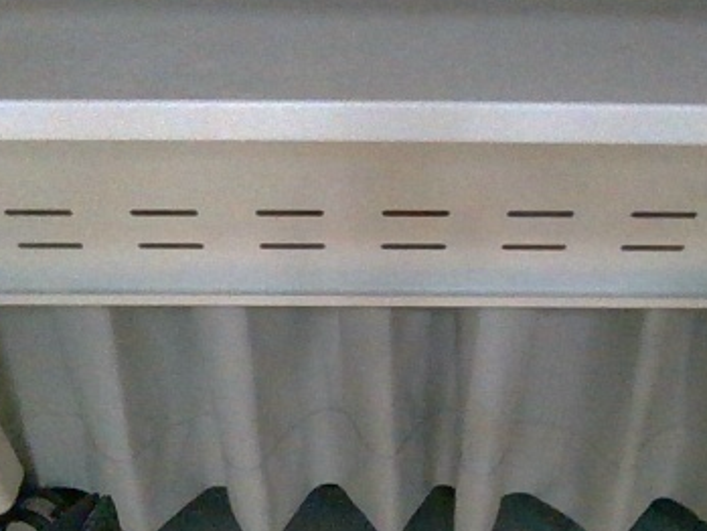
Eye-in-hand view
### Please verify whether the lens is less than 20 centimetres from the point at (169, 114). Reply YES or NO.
NO

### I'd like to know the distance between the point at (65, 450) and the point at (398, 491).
33.3 centimetres

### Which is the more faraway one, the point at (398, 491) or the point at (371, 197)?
the point at (398, 491)

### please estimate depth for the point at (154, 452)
79.0 centimetres

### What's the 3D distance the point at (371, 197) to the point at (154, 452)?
38.2 centimetres

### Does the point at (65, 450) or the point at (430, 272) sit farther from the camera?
the point at (65, 450)

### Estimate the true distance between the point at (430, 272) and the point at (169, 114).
27.1 centimetres

